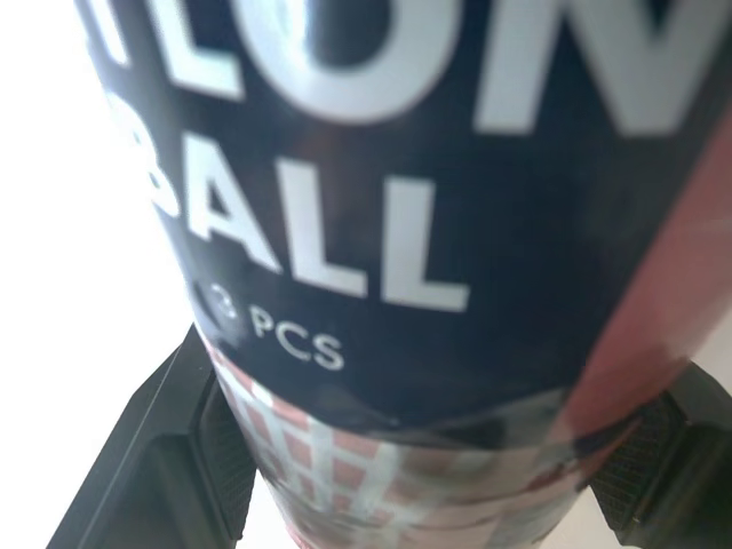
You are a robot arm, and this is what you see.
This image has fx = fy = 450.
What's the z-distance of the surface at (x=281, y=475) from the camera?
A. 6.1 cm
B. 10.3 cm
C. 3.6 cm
A
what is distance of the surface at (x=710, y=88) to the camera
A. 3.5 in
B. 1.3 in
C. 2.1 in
B
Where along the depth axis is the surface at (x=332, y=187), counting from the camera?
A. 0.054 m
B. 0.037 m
B
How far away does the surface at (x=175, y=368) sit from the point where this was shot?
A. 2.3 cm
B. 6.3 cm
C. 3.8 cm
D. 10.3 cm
B
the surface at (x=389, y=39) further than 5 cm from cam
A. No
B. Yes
A
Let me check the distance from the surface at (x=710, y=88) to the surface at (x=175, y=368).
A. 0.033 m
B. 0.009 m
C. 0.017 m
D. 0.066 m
D
